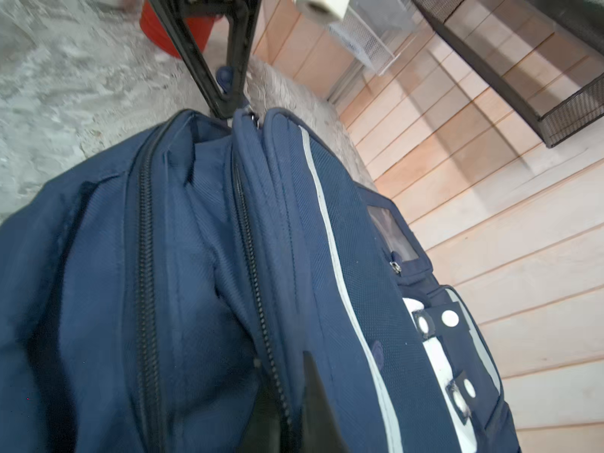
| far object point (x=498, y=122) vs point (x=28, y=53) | point (x=498, y=122) |
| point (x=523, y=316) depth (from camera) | 43.5 centimetres |
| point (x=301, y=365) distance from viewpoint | 8.1 centimetres |
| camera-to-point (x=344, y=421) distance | 10.6 centimetres |
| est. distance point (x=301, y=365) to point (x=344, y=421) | 4.6 centimetres |
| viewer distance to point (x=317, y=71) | 69.6 centimetres |
